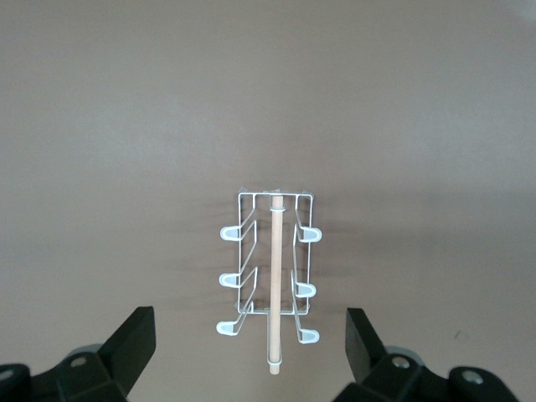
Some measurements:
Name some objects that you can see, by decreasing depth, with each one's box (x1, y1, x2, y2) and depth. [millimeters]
white wire rack: [217, 188, 322, 374], 495 mm
wooden dowel: [269, 195, 284, 374], 414 mm

